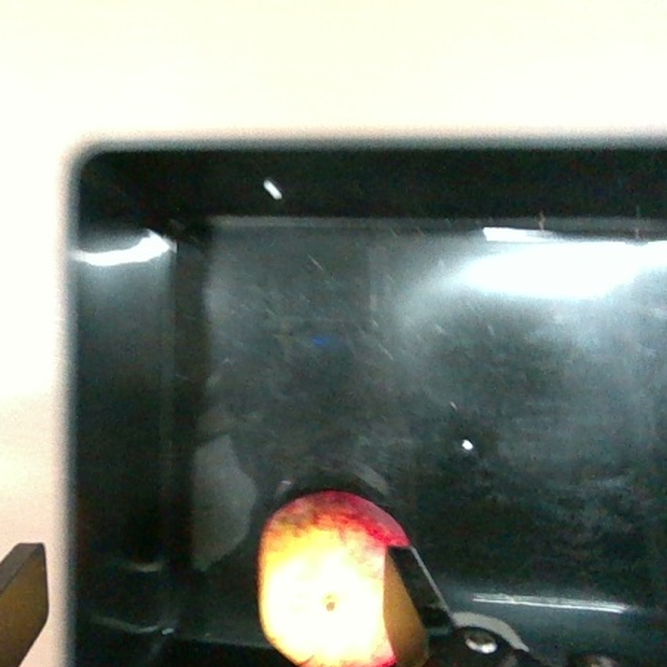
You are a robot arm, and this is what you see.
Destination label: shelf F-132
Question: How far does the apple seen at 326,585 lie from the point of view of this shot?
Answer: Looks like 225 millimetres.

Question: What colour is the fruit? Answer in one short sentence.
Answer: The fruit is red and yellow.

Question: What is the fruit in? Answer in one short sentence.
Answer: It is in a shiny black bin or tray.

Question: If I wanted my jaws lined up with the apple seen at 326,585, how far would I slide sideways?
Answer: It comes to 40 millimetres to the right.

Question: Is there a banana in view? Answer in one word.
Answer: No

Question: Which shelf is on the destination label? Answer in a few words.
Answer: Shelf F-132

